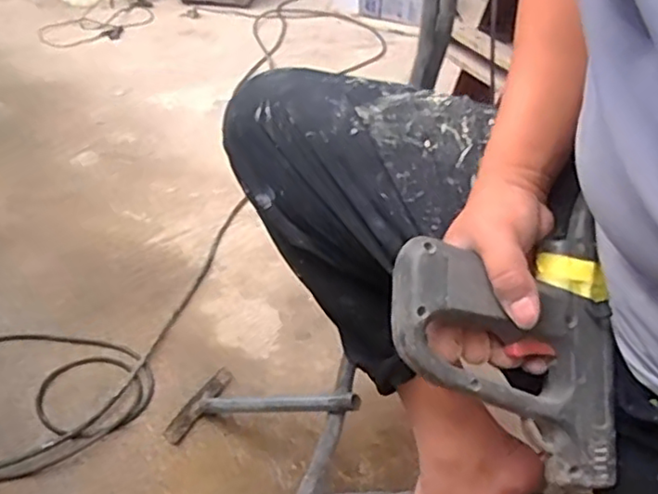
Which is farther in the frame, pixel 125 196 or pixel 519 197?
pixel 125 196

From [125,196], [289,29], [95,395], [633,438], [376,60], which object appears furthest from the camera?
[289,29]

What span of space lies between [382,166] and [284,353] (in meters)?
0.60

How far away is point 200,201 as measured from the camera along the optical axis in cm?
149.6

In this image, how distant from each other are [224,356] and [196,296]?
7.17 inches

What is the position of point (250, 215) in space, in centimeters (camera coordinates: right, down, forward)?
(-17.3, -6.8, 141.7)

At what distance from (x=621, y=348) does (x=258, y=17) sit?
2508mm

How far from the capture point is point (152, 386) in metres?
1.03

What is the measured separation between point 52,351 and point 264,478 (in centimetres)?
46.6

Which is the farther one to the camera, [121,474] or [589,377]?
[121,474]

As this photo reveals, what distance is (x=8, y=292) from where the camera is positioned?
1.24 metres

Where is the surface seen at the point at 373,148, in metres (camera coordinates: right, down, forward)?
(0.038, -0.085, 0.556)

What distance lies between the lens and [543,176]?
472 millimetres

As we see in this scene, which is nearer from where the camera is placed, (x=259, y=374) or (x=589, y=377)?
(x=589, y=377)

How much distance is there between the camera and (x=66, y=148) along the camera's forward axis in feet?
5.86

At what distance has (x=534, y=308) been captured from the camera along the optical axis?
0.41 meters

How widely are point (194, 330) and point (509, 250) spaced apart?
814mm

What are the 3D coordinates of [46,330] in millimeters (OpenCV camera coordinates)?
(-514, 151, 1179)

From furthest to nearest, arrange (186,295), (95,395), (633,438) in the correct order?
(186,295), (95,395), (633,438)

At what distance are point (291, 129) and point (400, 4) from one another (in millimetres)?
2009

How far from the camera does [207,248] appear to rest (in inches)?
53.06

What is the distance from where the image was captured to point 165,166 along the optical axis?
1648 millimetres

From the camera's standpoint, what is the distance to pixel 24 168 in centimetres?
168.8
